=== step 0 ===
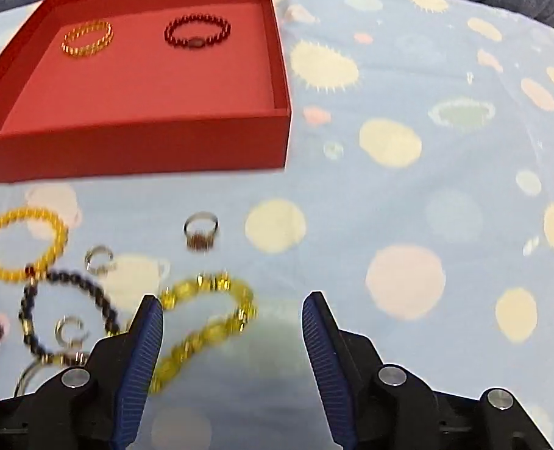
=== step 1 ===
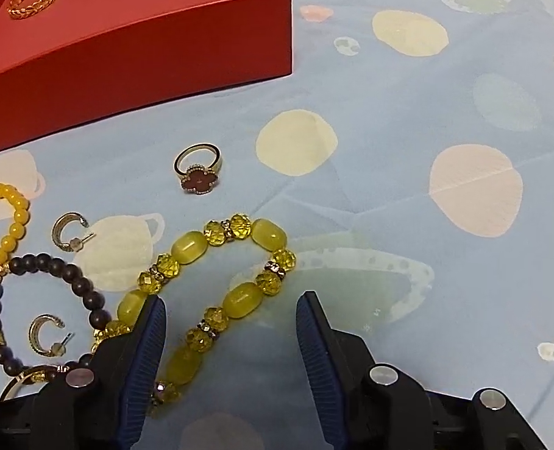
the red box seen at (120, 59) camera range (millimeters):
141
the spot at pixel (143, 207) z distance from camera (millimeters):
150
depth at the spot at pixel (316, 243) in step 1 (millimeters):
141
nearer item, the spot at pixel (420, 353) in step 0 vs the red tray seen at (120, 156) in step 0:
spot at pixel (420, 353) in step 0
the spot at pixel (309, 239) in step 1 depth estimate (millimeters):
142
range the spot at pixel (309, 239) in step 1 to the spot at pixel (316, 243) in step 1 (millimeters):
3
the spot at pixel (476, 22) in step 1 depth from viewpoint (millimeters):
195
